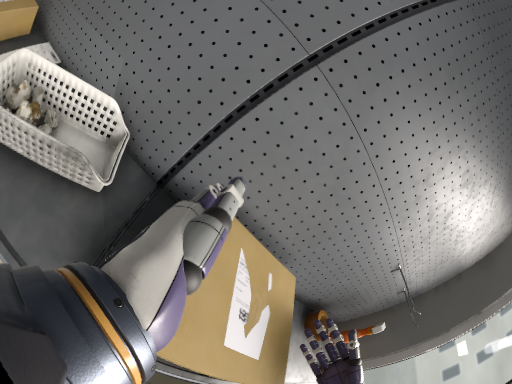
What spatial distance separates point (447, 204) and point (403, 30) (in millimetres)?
360

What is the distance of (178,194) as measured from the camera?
1.206ft

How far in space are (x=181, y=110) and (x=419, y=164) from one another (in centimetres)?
40.7

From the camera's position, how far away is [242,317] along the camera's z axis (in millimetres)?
232

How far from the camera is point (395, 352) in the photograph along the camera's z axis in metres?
0.526

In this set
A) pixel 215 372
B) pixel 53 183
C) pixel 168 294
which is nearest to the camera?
pixel 168 294

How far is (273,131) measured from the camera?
0.889ft

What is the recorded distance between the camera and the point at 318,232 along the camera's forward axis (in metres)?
0.373

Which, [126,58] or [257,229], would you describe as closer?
[126,58]

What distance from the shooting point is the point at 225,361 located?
0.171 metres

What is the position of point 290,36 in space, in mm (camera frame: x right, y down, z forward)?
(44, -197, 190)

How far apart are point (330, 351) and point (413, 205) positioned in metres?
0.321

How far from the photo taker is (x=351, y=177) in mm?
293

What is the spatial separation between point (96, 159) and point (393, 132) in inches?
18.96

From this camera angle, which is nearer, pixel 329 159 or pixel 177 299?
pixel 177 299

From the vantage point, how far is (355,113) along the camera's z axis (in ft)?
0.769

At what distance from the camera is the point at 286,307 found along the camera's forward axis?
31.9 centimetres

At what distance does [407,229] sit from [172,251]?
45.7 centimetres

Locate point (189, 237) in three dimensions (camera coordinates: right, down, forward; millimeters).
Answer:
(-35, 24, 98)

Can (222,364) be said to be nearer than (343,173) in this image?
Yes

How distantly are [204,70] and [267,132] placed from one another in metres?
0.153

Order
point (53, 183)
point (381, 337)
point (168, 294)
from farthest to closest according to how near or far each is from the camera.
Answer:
point (381, 337) → point (53, 183) → point (168, 294)

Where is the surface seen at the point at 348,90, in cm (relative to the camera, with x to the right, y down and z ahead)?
(12.5, -13.7, 21.8)
